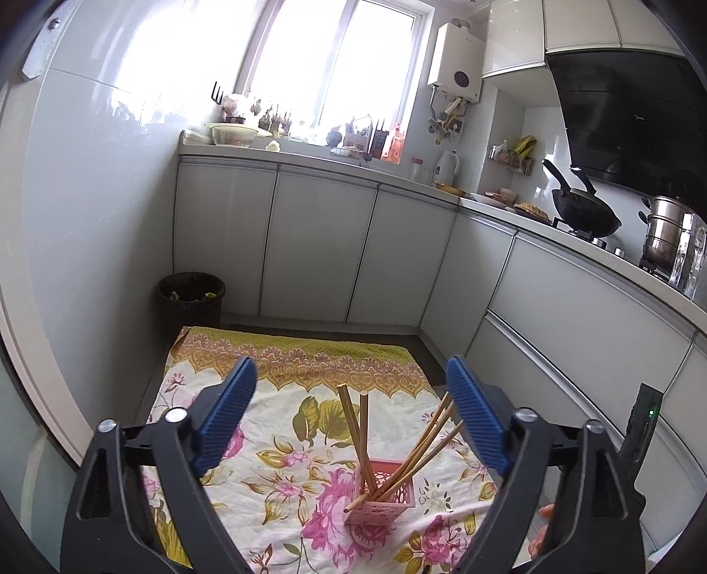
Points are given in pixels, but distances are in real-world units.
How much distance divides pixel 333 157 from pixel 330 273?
698 millimetres

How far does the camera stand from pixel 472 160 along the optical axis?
1441mm

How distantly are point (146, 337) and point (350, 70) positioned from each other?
1810 mm

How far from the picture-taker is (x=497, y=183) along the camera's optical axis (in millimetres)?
1414

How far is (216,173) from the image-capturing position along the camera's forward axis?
2.826ft

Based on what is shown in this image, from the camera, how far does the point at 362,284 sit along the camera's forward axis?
4.020ft

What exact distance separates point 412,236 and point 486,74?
113.8 centimetres

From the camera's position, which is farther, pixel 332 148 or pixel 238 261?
pixel 332 148

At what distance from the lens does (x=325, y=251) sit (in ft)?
3.651

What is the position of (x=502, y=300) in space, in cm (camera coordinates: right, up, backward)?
(54.2, -4.2, -89.0)

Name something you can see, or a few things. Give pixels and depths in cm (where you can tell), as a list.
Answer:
- floral cloth (283, 446): 40.0 cm
- wok (583, 209)
- steel pot (667, 234)
- pink perforated holder (383, 495): 29.4 cm
- black bin (191, 300)

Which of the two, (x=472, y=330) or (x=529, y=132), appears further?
(x=529, y=132)

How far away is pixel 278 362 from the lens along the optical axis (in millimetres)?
584

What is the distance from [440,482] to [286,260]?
37.23 inches

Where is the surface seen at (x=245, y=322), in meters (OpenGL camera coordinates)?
(-0.490, -0.153, -1.155)

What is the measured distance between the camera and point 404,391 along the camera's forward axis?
60.4 cm

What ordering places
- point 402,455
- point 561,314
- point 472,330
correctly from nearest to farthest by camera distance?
point 402,455 < point 561,314 < point 472,330

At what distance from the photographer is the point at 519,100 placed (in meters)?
1.170
